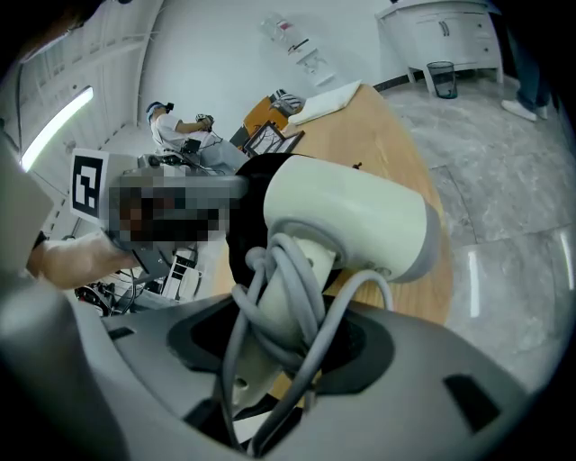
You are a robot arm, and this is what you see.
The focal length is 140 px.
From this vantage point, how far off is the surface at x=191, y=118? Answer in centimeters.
The camera is 150.8 cm from the surface at x=191, y=118.
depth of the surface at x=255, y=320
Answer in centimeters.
Somewhere near 6.4 cm.
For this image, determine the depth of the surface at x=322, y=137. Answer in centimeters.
Roughly 30.7 cm.
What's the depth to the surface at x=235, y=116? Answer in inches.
The camera is 59.5 in from the surface at x=235, y=116.
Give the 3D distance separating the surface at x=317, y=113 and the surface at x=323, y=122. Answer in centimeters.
That's roughly 7.0 cm.
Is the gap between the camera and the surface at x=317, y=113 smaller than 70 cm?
Yes.
